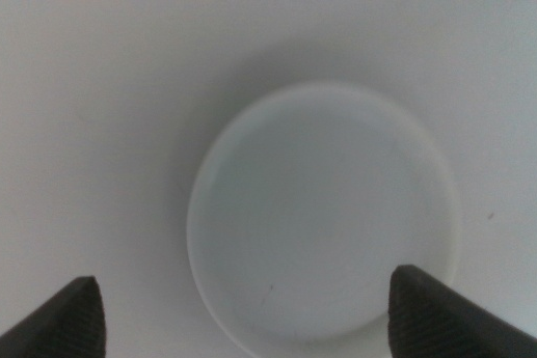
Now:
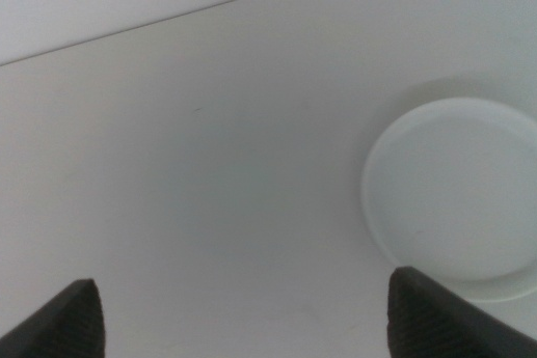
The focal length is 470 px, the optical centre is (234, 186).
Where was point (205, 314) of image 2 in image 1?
out of view
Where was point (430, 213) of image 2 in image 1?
[281, 260]
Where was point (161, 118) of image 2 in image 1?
out of view
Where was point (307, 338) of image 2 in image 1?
out of view
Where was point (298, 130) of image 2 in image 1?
[77, 170]
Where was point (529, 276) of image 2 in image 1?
hidden
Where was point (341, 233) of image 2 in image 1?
[168, 318]
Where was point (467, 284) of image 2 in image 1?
[338, 347]
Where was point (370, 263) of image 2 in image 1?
[214, 350]
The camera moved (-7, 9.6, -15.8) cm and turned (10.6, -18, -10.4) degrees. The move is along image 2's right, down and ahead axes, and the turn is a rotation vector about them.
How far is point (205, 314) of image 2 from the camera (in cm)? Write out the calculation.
Match in image 1: out of view, so can't triangulate
Estimated depth ~ 43.7 cm
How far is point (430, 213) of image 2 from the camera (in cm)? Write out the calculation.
Match in image 1: (281, 260)
Lens distortion: small
With the camera's turn undone = (281, 260) rotated by (-10.6, 18, 10.4) degrees = (421, 387)
Parallax in y = 387 - 213 = 174 px
Pixels from centre = 387 - 186 = 201 px
Depth = (focal length * move down - pixels from centre * move ahead) / parallax = (470 * 9.6 - 201 * (-15.8)) / 174 = (4512 - (-3175.8)) / 174 = 7687.8 / 174 = 44.2 cm
